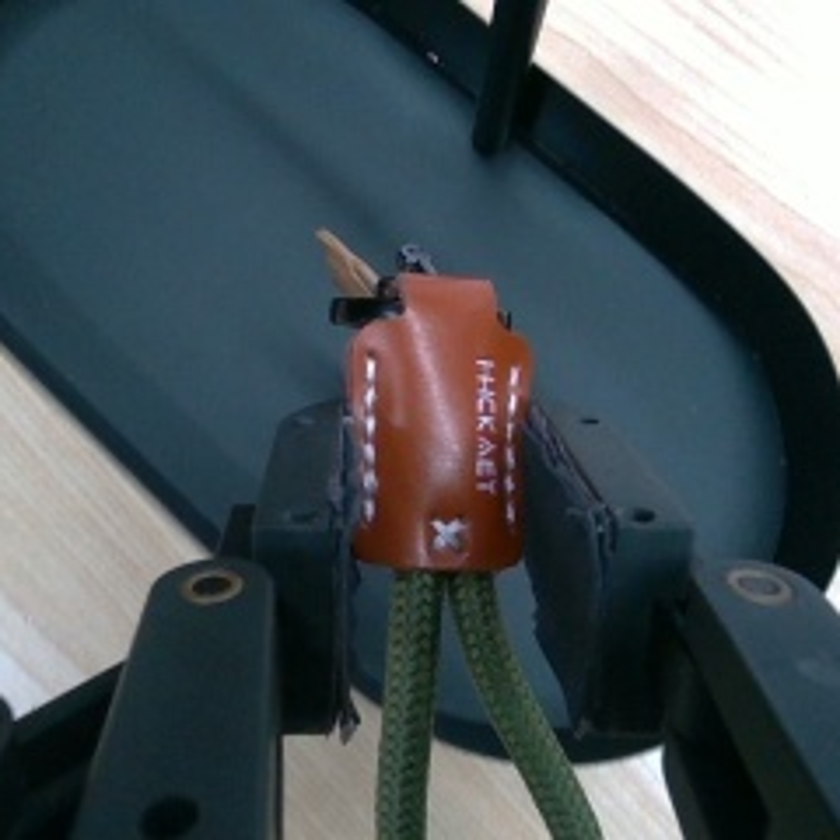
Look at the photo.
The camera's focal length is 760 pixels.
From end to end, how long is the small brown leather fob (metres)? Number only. 0.04
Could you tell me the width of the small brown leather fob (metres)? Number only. 0.02
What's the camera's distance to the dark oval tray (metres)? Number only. 0.24
